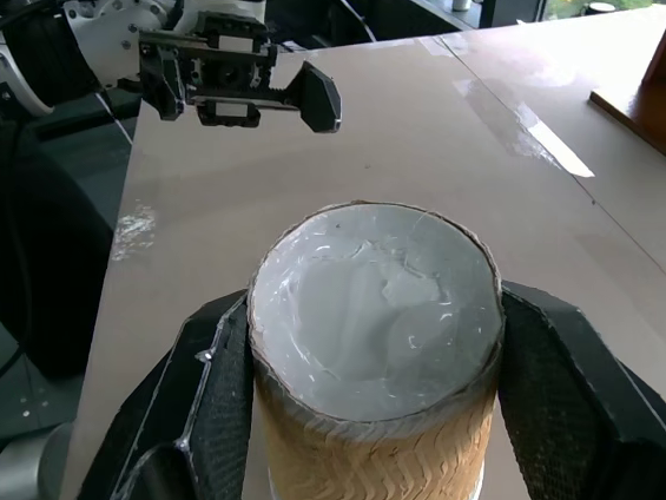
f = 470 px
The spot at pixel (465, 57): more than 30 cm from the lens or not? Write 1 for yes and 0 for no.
1
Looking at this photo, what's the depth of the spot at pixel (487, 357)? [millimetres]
83 mm
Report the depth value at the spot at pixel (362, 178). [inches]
16.0 in
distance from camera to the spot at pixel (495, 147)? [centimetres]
43.2 cm
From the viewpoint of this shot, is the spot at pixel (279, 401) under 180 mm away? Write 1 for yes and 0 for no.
1
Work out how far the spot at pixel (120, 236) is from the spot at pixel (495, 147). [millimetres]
335 mm
